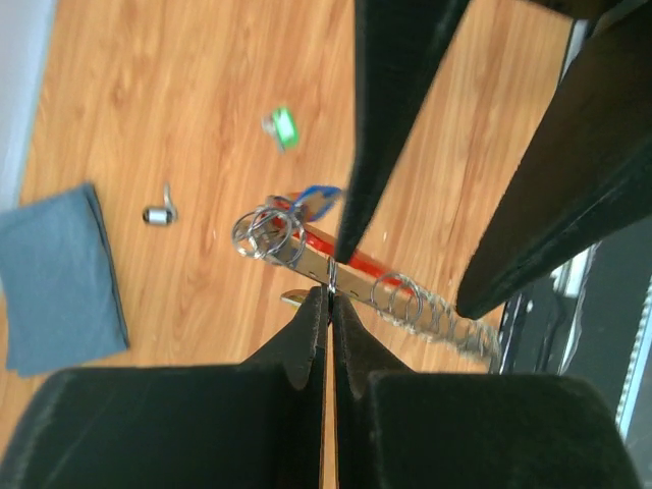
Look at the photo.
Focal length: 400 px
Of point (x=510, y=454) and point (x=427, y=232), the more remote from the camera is point (x=427, y=232).
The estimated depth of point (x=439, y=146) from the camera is 433 millimeters.
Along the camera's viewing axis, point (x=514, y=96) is 413 millimeters out.
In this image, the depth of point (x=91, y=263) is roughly 537 millimeters.
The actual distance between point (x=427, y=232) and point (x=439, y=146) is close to 95 millimeters.
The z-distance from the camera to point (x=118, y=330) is 531 millimeters.
